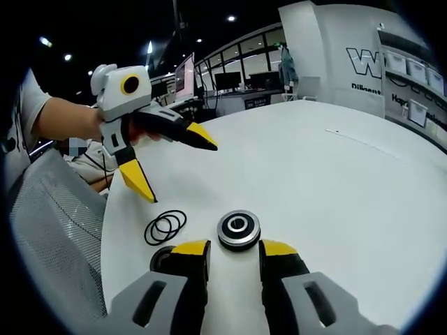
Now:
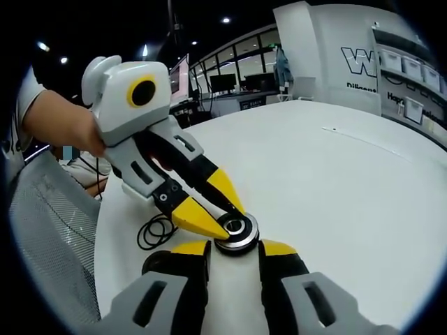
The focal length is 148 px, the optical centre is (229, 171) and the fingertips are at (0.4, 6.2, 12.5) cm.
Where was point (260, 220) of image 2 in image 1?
[262, 219]
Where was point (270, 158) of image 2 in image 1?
[273, 158]
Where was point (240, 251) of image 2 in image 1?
[243, 247]
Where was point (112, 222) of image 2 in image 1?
[119, 217]
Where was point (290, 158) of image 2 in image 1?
[293, 160]
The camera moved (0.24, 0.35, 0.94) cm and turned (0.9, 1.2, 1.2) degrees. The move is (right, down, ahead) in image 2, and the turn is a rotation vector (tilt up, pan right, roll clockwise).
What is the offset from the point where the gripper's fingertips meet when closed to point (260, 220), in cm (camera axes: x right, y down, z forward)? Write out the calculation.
Match in image 1: (262, 219)
Lens distortion: small
With the camera's turn undone = (262, 219) rotated by (-0.9, -1.2, -1.2) degrees = (260, 221)
Shift in y = 221 − 220 = 1 px, too small to triangulate
Depth ≈ 14.8 cm
Right of the camera ≈ 3.2 cm
Down from the camera ≈ 5.1 cm
From the fingertips = (right, down, depth) − fingertips = (3.2, 5.1, 14.8) − (0.4, 6.2, 12.5) = (2.8, -1.1, 2.3) cm
Is that point where the fingertips would close? no
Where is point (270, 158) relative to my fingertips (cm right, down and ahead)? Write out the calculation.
Match in image 1: (273, 158)
Lens distortion: small
With the camera's turn undone = (273, 158) rotated by (-0.9, -1.2, -1.2) degrees = (269, 160)
Shift in y = 160 − 158 = 2 px, too small to triangulate
Depth ≈ 25.5 cm
Right of the camera ≈ 7.2 cm
Down from the camera ≈ -2.4 cm
From the fingertips = (right, down, depth) − fingertips = (7.2, -2.4, 25.5) − (0.4, 6.2, 12.5) = (6.8, -8.6, 13.0) cm
Is that point where the fingertips would close? no
